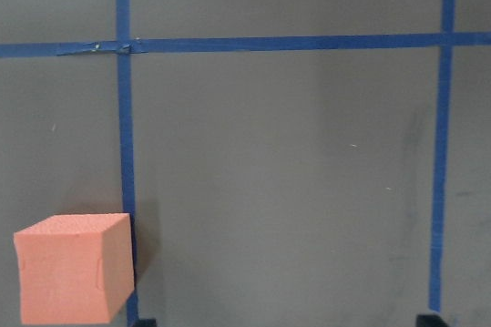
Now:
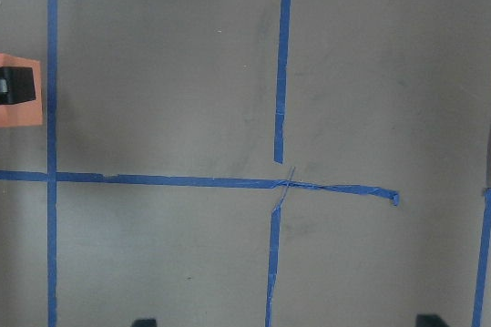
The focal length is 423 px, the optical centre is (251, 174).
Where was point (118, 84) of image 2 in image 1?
[218, 222]
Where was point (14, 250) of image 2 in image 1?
out of view
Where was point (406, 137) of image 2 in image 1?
out of view
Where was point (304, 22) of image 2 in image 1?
[469, 125]
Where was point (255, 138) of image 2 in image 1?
[403, 282]
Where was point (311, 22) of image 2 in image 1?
[478, 124]
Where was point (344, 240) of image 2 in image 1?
out of view
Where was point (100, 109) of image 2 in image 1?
[195, 256]
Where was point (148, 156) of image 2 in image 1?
[261, 313]
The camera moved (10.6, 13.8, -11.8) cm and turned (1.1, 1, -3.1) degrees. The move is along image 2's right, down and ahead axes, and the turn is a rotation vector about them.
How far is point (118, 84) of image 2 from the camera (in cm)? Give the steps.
Match in image 1: (218, 222)
Lens distortion: small
Corrected for the turn = (218, 222) rotated by (-1.1, -1, 3.1) degrees = (208, 228)
Shift in y = 228 - 84 = 144 px
Pixels from centre = 228 - 174 = 54 px
Depth = (focal length * move down - pixels from centre * move ahead) / shift = (423 * 13.8 - 54 * (-11.8)) / 144 = (5837.4 - (-637.2)) / 144 = 6474.6 / 144 = 45.0 cm
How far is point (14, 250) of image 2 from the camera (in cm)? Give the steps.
Match in image 1: out of view, so can't triangulate
Depth by eye: about 46.3 cm
